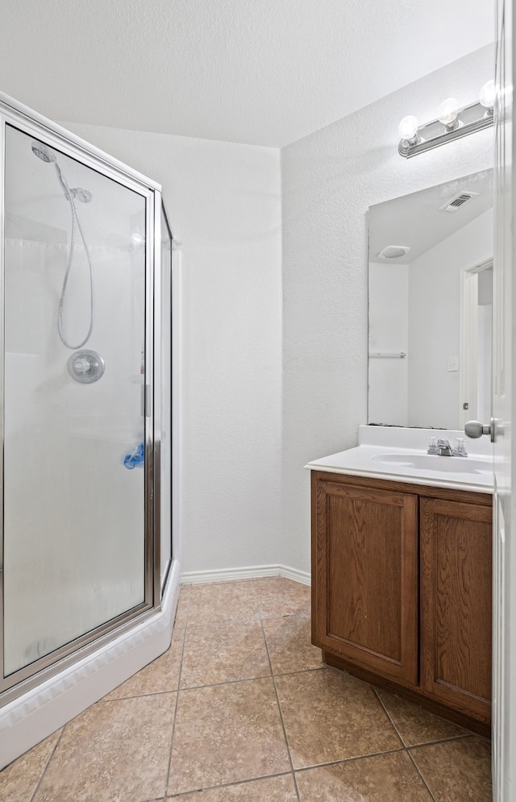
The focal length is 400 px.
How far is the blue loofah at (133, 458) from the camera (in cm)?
170.7
